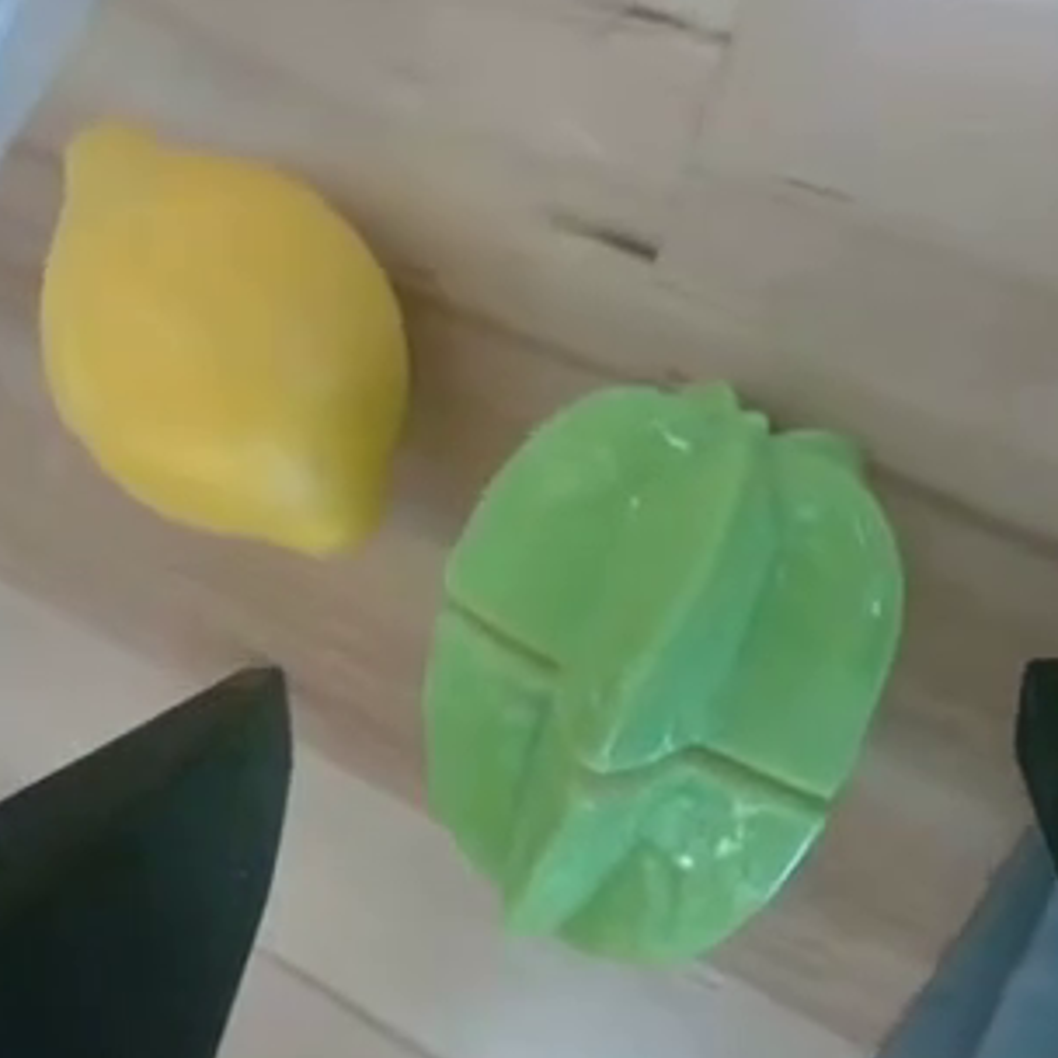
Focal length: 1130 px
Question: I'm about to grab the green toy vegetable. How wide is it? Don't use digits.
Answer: Five centimetres.

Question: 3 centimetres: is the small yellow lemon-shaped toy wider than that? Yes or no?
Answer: Yes.

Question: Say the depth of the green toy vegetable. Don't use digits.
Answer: Eleven centimetres.

